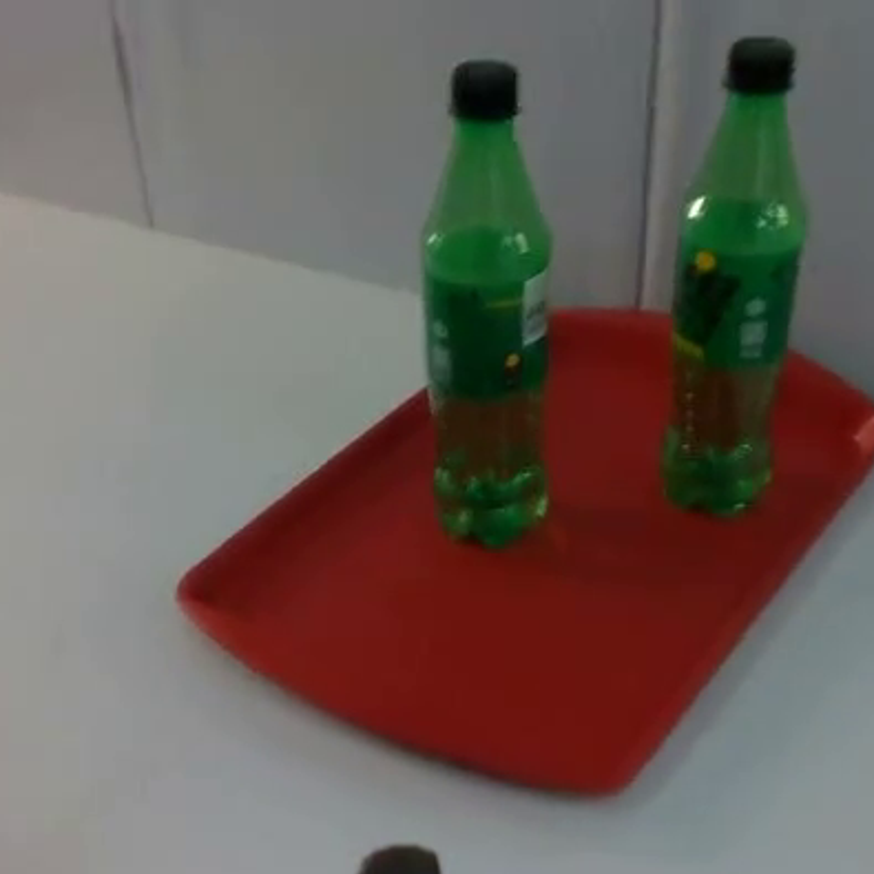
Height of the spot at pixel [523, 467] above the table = 2 inches.
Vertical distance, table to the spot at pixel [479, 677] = 0 inches.
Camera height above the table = 17 inches.
